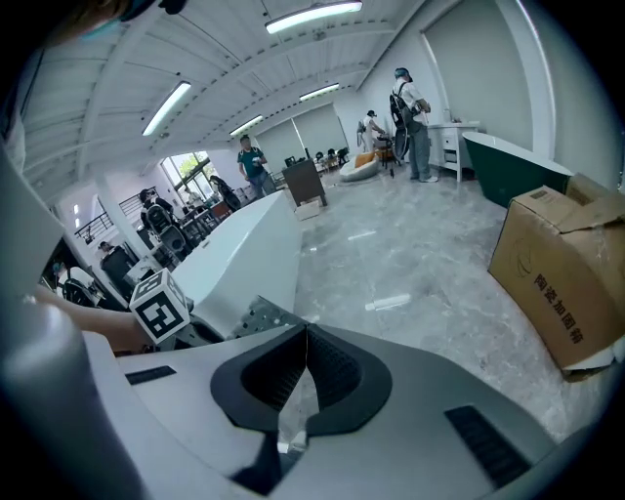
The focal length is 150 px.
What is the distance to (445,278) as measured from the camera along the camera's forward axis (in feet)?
2.309

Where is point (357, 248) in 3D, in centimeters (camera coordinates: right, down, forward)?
(40.0, -1.3, 123.8)

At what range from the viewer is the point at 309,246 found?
1548mm

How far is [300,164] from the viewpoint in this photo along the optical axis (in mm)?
1970

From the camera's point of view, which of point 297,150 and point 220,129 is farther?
point 297,150

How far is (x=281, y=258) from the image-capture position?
1062 mm

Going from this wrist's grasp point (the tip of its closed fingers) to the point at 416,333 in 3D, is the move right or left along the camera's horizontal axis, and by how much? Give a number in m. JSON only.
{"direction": "right", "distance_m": 0.517}

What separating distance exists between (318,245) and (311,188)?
1132 mm

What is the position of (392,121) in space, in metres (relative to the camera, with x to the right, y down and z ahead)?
(2.193, -3.502, 2.965)

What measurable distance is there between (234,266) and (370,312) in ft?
2.421

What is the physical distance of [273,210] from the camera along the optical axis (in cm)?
116.7

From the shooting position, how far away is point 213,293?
1.453ft

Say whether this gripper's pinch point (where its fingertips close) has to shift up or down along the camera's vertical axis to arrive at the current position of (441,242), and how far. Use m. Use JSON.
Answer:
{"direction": "up", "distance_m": 0.110}

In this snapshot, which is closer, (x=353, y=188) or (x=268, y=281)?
(x=268, y=281)

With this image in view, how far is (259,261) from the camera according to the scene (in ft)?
2.537

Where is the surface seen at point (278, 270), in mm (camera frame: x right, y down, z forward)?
(-218, 133, 967)

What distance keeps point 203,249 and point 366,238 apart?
1372mm

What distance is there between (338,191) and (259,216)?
2.141 m

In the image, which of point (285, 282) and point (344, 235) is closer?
point (285, 282)

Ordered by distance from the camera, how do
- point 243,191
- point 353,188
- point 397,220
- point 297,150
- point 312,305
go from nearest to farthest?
1. point 312,305
2. point 397,220
3. point 353,188
4. point 297,150
5. point 243,191

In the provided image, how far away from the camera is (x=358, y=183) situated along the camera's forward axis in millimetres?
2747

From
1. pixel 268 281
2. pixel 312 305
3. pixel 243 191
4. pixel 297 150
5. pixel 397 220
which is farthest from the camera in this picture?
pixel 243 191

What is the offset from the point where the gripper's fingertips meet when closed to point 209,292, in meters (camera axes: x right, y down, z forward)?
(-0.339, 0.091, 0.327)

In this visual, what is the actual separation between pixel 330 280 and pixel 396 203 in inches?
51.01

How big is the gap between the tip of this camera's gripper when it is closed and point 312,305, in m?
0.907

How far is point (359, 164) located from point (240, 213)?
277.9cm

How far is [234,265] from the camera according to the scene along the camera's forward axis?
1.908 ft
